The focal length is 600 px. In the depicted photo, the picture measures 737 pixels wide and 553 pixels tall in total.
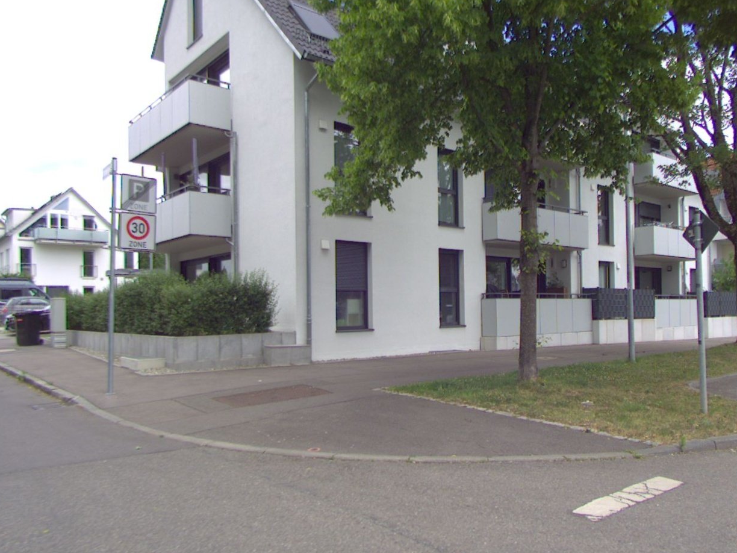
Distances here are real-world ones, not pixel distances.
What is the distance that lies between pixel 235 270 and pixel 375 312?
3.92m

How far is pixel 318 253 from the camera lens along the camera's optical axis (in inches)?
564

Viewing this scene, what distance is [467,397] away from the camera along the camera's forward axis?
28.1 ft

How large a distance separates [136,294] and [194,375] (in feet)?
12.3

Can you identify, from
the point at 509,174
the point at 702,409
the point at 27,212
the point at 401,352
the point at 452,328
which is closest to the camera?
the point at 702,409

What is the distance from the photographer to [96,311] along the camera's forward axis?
1687 cm

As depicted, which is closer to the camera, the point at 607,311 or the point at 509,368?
the point at 509,368

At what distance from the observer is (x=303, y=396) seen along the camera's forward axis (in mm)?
8935

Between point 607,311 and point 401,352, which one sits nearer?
point 401,352

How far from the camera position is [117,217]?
32.3 feet

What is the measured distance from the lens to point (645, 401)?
27.6 ft

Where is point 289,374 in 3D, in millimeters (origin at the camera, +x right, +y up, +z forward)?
(-1468, -1766, 11161)

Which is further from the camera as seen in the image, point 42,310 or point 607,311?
point 607,311

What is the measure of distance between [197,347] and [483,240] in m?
9.42

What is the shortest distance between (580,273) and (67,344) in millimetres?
17194

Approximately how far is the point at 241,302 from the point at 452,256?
7.05 m

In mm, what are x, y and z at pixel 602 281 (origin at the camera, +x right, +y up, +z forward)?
(8959, -200, 22701)

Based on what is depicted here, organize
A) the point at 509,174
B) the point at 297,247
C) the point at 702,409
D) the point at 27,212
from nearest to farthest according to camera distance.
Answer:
the point at 702,409 < the point at 509,174 < the point at 297,247 < the point at 27,212

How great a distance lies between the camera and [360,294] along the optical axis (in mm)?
15748

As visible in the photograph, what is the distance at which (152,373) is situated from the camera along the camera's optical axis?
11.4 metres

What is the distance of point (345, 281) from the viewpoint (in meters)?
14.9

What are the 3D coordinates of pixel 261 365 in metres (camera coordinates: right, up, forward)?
(-2.27, -1.82, 12.64)

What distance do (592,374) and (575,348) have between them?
6.40 metres
